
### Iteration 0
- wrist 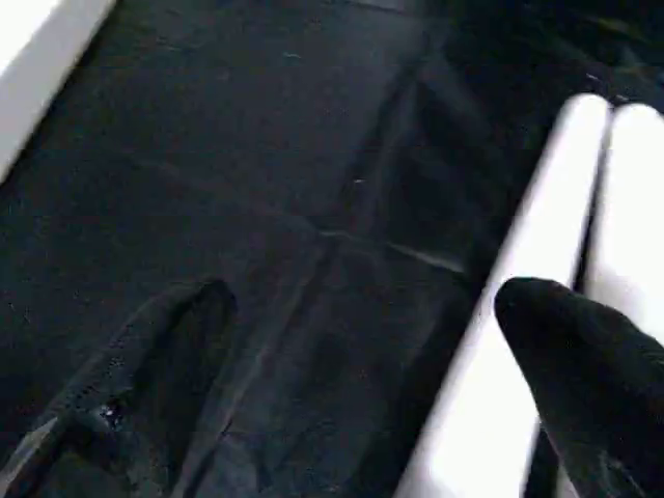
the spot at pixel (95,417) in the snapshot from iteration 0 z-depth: 6.0 centimeters

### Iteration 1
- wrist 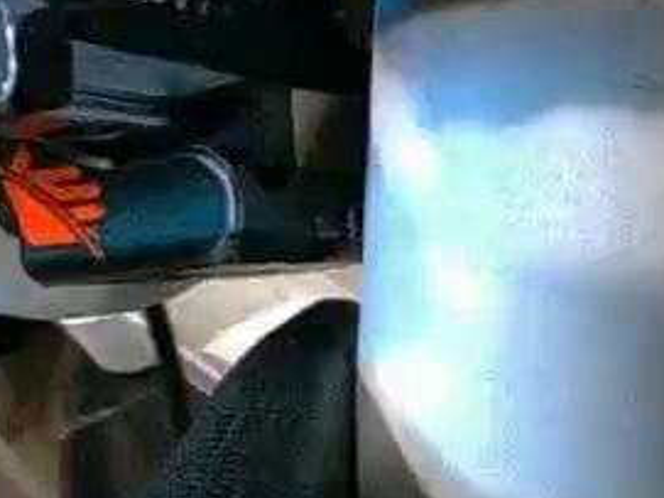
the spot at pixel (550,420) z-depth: 7.7 centimeters
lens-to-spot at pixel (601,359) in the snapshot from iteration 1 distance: 7.7 centimeters
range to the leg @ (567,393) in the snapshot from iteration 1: 7.7 centimeters

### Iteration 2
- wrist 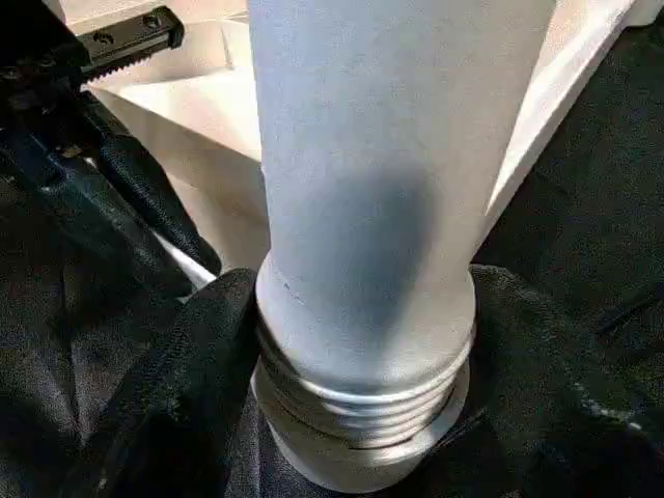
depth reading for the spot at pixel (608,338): 19.1 centimeters
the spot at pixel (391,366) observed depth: 8.4 centimeters

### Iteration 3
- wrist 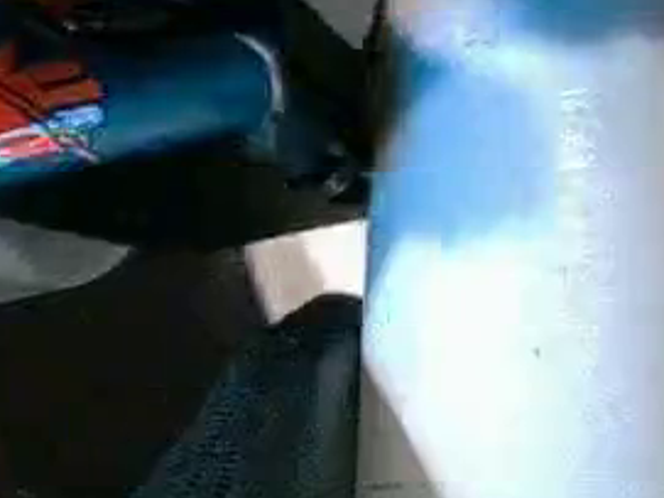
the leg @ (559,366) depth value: 7.7 centimeters

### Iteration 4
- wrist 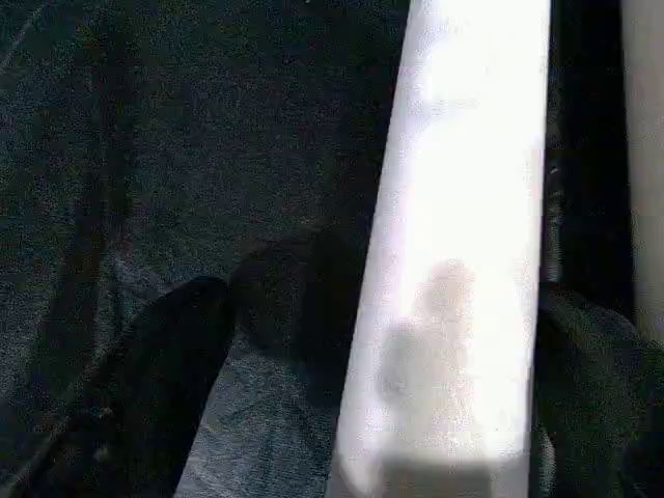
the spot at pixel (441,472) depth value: 6.9 centimeters
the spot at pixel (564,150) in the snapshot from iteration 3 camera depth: 8.2 centimeters
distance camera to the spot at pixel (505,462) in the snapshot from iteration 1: 7.8 centimeters
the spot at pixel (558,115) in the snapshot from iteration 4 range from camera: 12.6 centimeters
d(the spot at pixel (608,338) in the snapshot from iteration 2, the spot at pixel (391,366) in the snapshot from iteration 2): 16.1 centimeters
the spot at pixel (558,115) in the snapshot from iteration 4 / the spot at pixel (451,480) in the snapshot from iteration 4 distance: 11.2 centimeters
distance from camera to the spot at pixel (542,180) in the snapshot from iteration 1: 8.0 centimeters
